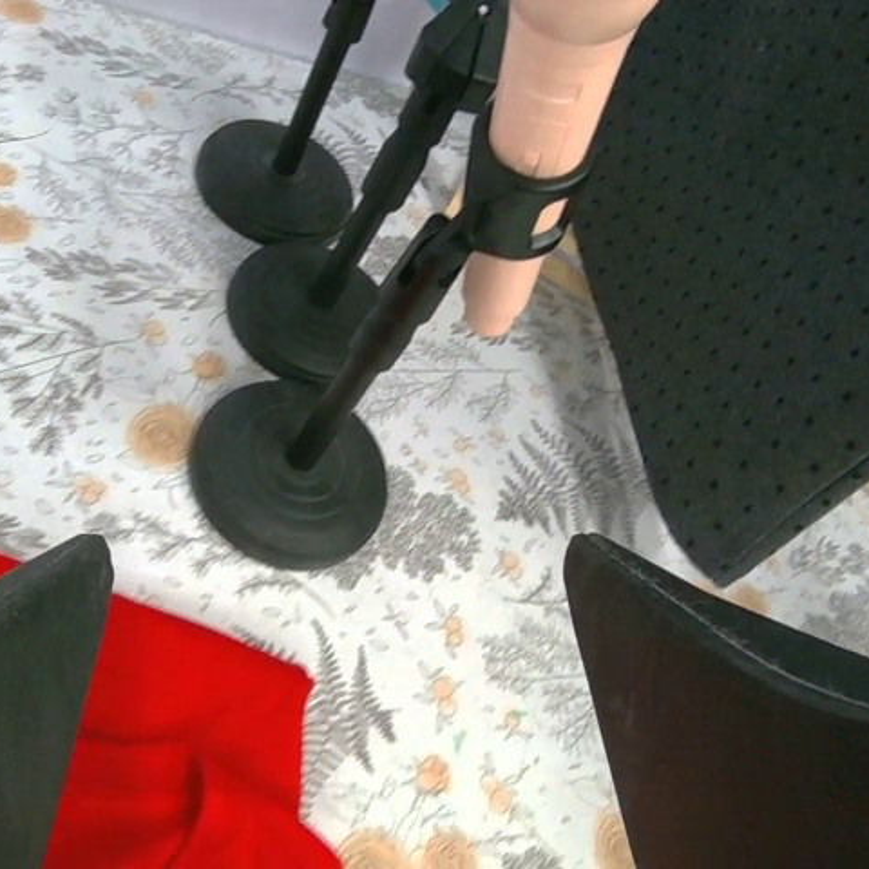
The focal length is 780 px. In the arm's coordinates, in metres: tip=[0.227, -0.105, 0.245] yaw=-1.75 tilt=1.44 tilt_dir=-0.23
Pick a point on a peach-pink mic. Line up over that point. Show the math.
Peach-pink mic: at (556, 107)
Where the gripper would land: (150, 744)
Gap right in the image ≈ 0.062 m
Gap up in the image ≈ 0.147 m
Image right, in the arm's axes = (cos(yaw), sin(yaw)) = (cos(-1.75), sin(-1.75)) = (-0.178, -0.984)
Image up, in the arm's axes = (-sin(yaw), cos(yaw)) = (0.984, -0.178)
Move = gap right × image right + gap up × image up = 0.062 × (-0.178, -0.984) + 0.147 × (0.984, -0.178) = (0.134, -0.087) m
Target = tip + move = (0.227, -0.105) + (0.134, -0.087) = (0.361, -0.192) m
Distance to move = √(0.134² + (-0.087)²) = 0.160 m
Lined up before the move (within 0.02 m)? 0.160 ≥ 0.02, so no
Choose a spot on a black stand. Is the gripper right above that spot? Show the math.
Black stand: at (274, 181)
Where the gripper would land: (150, 744)
Gap right in the image ≈ 0.033 m
Gap up in the image ≈ 0.361 m
Image right, in the arm's axes = (cos(yaw), sin(yaw)) = (cos(-1.75), sin(-1.75)) = (-0.178, -0.984)
Image up, in the arm's axes = (-sin(yaw), cos(yaw)) = (0.984, -0.178)
Move = gap right × image right + gap up × image up = 0.033 × (-0.178, -0.984) + 0.361 × (0.984, -0.178) = (0.349, -0.097) m
Target = tip + move = (0.227, -0.105) + (0.349, -0.097) = (0.576, -0.202) m
Distance to move = √(0.349² + (-0.097)²) = 0.362 m
Lined up (within 0.02 m)? 0.362 ≥ 0.02, so no
